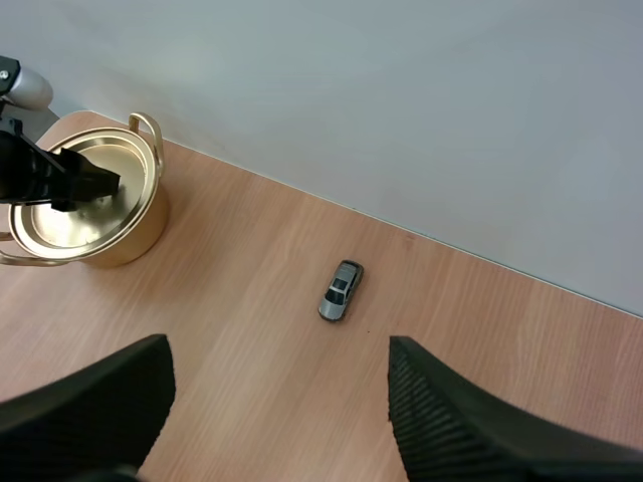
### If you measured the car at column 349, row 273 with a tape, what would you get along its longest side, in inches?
About 2.5 inches

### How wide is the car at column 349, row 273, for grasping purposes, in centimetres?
About 2.5 centimetres

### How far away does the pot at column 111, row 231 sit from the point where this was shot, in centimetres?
About 40.0 centimetres

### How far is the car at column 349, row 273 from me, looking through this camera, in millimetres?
About 398 millimetres

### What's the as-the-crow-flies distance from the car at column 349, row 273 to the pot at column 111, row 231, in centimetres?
About 24.9 centimetres

